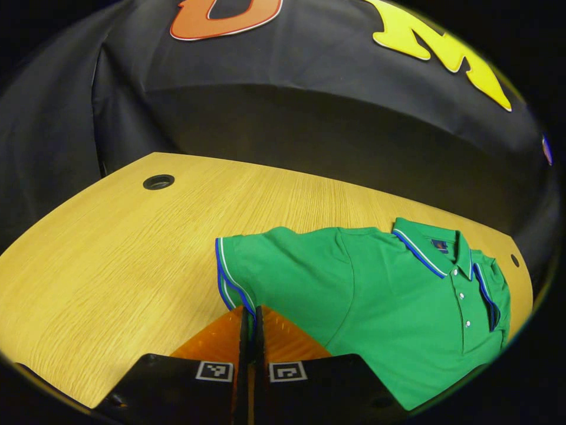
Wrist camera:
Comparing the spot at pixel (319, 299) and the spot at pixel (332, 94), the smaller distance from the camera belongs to the spot at pixel (319, 299).
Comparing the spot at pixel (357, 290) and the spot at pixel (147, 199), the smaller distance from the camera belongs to the spot at pixel (357, 290).
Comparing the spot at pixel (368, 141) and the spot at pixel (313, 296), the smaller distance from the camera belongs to the spot at pixel (313, 296).
